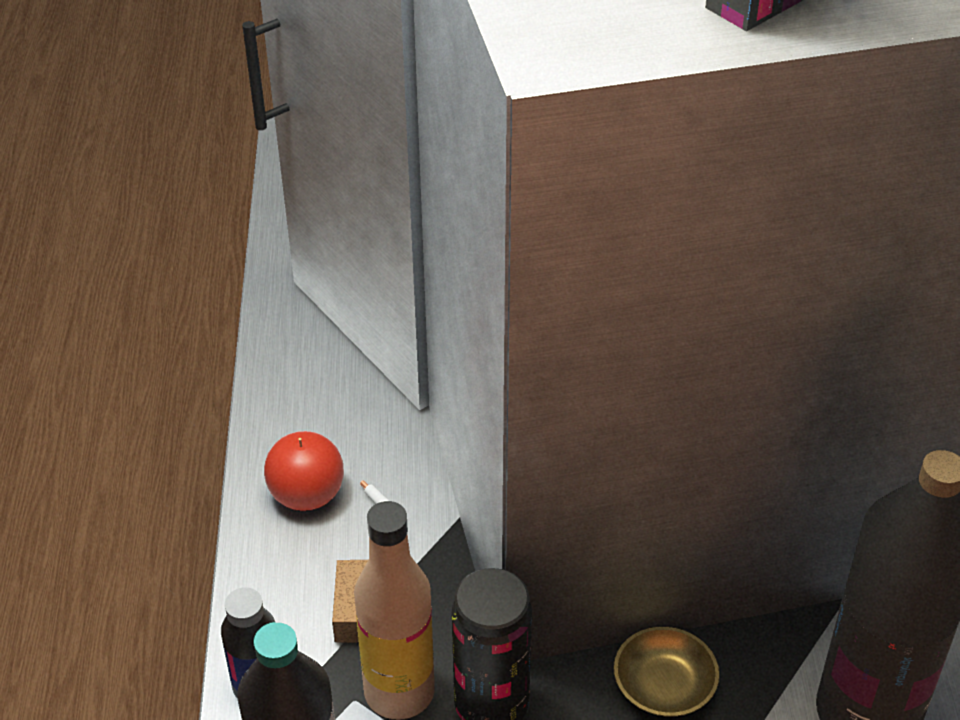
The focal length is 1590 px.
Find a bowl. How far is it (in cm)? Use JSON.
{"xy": [666, 671], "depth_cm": 135.0}
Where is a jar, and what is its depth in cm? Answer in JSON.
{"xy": [491, 646], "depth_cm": 121.9}
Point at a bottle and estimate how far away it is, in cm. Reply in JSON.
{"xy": [898, 602], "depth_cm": 115.7}
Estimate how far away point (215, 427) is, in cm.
276.1
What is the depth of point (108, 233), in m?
3.122
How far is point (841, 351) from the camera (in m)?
1.167
